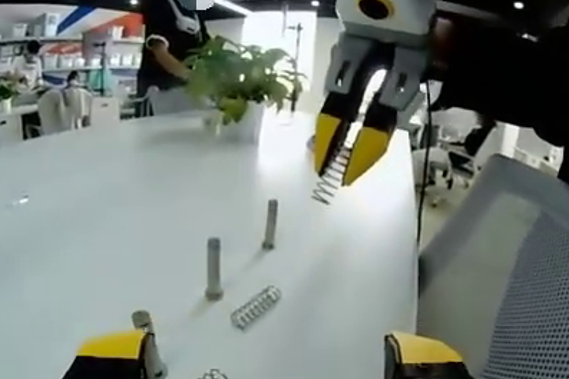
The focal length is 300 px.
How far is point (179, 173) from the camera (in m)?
0.586
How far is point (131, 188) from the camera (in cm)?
48.9
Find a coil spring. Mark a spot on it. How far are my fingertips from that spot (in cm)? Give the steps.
Where the fingertips would meet: pixel (287, 337), depth ≈ 11.6 cm
Coil spring: pixel (331, 173), depth ≈ 22.8 cm
Forward = object depth − fingertip depth = 22.8 − 11.6 = 11.2 cm
Right of the fingertips ≈ 3.7 cm
Down from the fingertips ≈ -7.5 cm
Distance = √(forward² + right² + down²) = √(11.2² + 3.7² + (-7.5)²) = 14.0 cm
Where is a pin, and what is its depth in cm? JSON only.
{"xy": [214, 248], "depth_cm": 24.0}
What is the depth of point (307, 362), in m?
0.202
